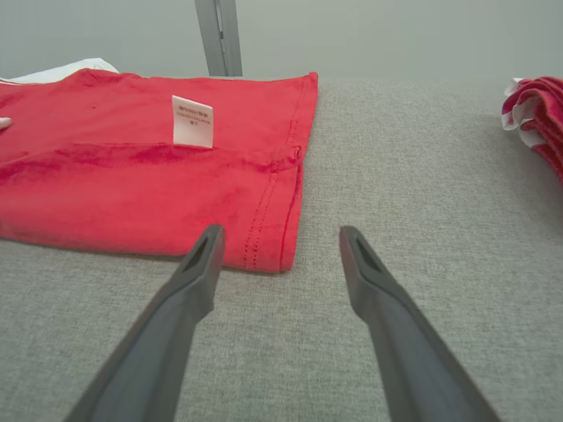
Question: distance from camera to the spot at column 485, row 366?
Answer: 0.126 m

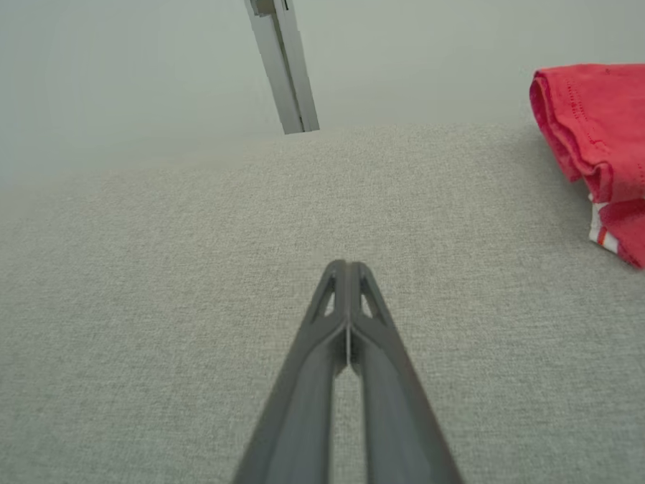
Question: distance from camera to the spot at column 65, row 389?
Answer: 0.203 m

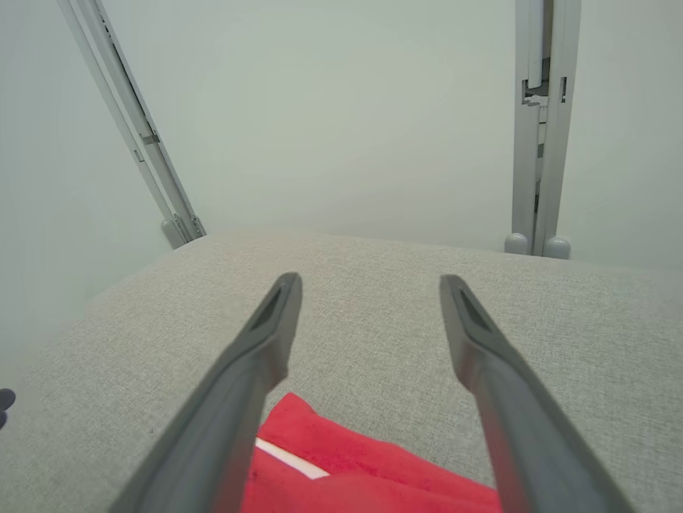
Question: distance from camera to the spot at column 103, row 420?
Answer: 0.295 m

